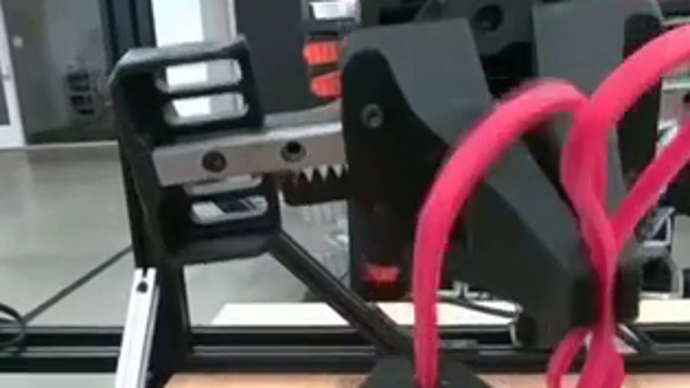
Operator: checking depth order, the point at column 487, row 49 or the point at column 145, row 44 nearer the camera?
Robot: The point at column 487, row 49
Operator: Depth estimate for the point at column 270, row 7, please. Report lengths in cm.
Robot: 421 cm
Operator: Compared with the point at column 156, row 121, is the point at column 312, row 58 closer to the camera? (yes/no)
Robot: No
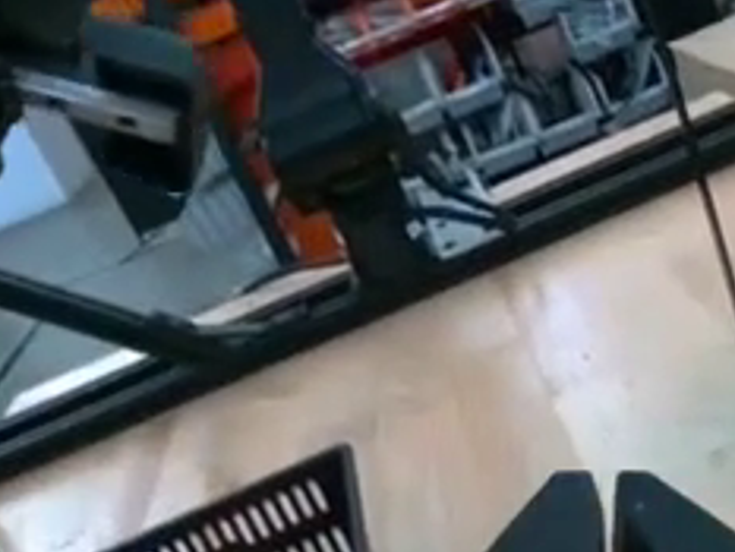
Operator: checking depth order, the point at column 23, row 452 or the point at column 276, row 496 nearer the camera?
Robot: The point at column 276, row 496
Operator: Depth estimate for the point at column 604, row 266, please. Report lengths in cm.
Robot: 63 cm
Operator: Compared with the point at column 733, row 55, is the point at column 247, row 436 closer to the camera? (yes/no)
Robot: No
